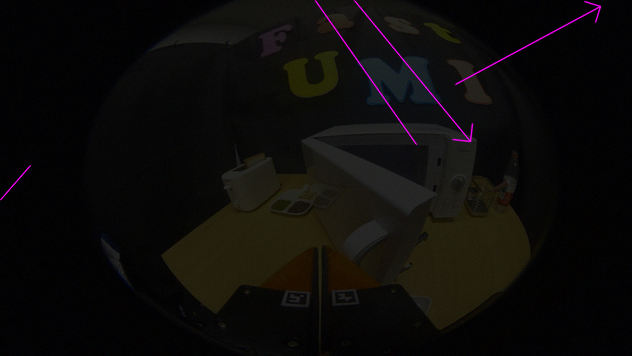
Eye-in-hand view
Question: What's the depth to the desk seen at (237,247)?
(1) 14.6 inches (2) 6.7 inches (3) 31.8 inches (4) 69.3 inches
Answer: (1) 14.6 inches

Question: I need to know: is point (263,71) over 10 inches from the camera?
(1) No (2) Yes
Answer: (2) Yes

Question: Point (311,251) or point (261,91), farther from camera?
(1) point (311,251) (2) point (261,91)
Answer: (2) point (261,91)

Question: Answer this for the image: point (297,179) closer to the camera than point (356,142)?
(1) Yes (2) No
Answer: (2) No

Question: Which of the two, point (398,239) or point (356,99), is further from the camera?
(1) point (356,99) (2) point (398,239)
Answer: (1) point (356,99)

